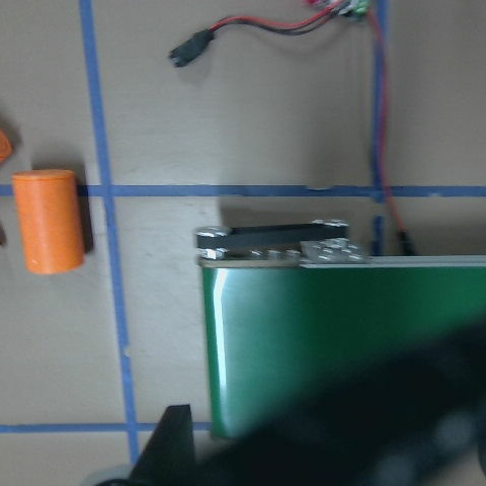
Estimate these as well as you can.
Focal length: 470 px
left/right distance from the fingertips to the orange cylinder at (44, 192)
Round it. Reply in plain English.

22cm to the left, roughly.

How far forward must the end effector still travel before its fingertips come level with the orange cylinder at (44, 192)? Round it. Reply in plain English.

22cm forward.

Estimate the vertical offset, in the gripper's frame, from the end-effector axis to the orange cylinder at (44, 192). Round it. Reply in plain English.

7cm up in the wrist view.

